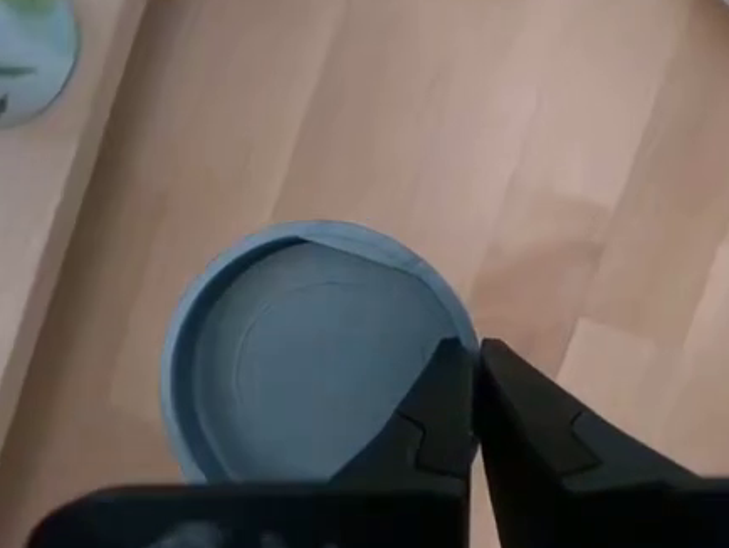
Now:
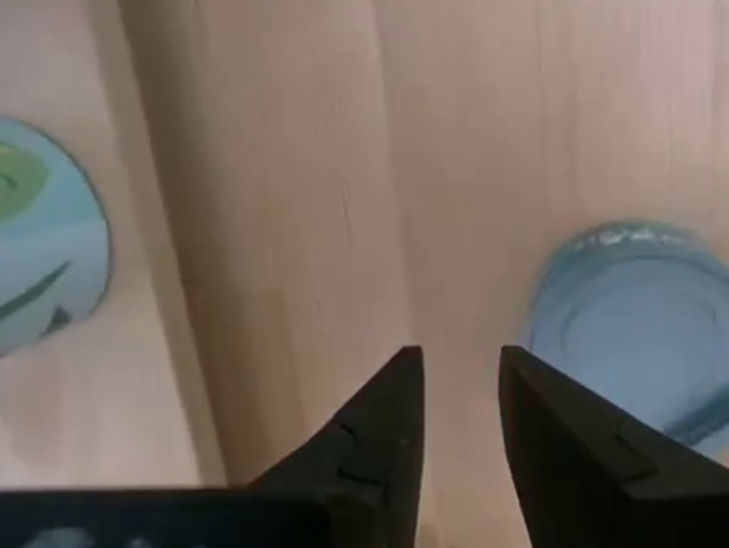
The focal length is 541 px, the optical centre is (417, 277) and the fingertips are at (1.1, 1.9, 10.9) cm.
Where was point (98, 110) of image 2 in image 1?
out of view
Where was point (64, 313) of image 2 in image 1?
[5, 105]
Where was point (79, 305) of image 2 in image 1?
[20, 107]
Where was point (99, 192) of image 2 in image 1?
[81, 40]
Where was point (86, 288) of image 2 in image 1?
[33, 97]
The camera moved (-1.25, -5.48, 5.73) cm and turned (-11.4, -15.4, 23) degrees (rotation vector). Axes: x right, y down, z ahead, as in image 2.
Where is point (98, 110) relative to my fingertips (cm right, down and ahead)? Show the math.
Same point in image 1: out of view, so can't triangulate
Estimated depth ≈ 14.5 cm
Right of the camera ≈ -8.7 cm
Down from the camera ≈ -4.5 cm
Offset = (right, down, depth) − fingertips = (-8.7, -4.5, 14.5) − (1.1, 1.9, 10.9) = (-9.8, -6.4, 3.6) cm
Between the fingers? no
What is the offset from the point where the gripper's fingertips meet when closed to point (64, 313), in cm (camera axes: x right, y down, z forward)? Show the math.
Same point in image 1: (5, 105)
Lens distortion: small
With the camera's turn undone = (5, 105) rotated by (11.4, 15.4, -23) degrees = (135, 153)
Disparity in y = 153 − 313 = -160 px
Pixels from centre = 153 − 277 = -124 px
Depth = (focal length × move down − pixels from centre × move ahead) / disparity = (541 × (-5.48) − (-124) × 5.73) / (-160) = (-2964.68 − (-710.52)) / (-160) = -2254.16 / (-160) = 14.1 cm
Right of the camera = (x − centre x) × depth / focal length = (64 − 417) × 14.1 / 541 = -9.2 cm
Down from the camera = (y − centre y) × depth / focal length = (313 − 277) × 14.1 / 541 = 0.9 cm
Offset = (right, down, depth) − fingertips = (-9.2, 0.9, 14.1) − (1.1, 1.9, 10.9) = (-10.3, -1.0, 3.2) cm
Between the fingers? no
